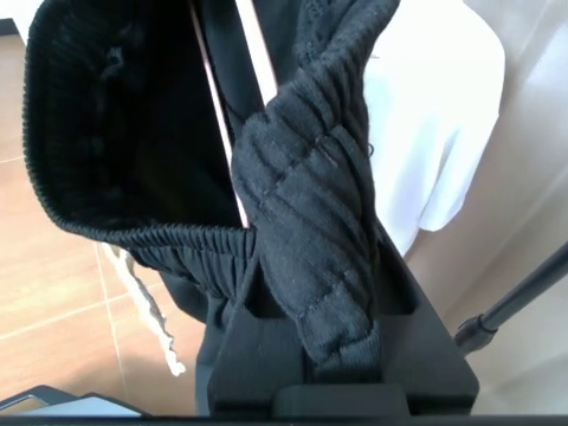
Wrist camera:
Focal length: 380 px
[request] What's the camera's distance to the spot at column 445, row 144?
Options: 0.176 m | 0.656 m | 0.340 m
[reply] 0.656 m
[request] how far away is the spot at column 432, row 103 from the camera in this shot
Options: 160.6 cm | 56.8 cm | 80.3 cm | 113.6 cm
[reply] 56.8 cm
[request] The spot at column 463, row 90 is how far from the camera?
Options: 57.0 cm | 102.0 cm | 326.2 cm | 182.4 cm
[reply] 57.0 cm
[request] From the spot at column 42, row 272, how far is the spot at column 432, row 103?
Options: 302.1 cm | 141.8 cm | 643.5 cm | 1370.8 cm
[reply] 141.8 cm
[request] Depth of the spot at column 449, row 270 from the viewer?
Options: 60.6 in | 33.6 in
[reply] 33.6 in
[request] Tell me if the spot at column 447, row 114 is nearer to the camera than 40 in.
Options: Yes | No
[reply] Yes
